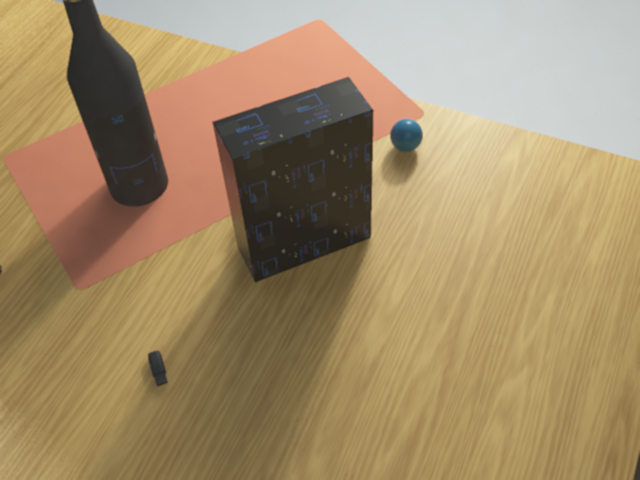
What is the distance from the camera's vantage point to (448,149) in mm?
1014

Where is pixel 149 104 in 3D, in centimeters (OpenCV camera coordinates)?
(-24.0, -19.0, 109.0)

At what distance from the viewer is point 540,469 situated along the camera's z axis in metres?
0.747

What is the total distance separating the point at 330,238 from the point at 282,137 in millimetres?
182

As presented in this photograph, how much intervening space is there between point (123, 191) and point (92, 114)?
127 mm

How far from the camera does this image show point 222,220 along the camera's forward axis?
0.955m

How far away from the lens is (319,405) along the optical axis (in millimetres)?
798

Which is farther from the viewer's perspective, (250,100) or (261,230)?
(250,100)

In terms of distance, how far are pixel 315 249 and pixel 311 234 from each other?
3.0 centimetres

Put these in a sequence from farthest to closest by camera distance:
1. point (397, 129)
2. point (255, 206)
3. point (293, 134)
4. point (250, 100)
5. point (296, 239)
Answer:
point (250, 100)
point (397, 129)
point (296, 239)
point (255, 206)
point (293, 134)

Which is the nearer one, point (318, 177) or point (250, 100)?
point (318, 177)

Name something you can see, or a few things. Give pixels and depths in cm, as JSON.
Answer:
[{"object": "box", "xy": [299, 176], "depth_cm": 79.2}]

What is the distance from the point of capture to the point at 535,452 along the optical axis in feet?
2.487

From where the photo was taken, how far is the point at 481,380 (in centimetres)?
80.8

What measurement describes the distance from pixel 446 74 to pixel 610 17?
0.634 meters

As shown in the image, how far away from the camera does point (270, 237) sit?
845 millimetres

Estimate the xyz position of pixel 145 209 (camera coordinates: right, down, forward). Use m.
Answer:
(-0.218, -0.038, 0.971)

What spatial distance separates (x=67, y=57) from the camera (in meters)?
1.163
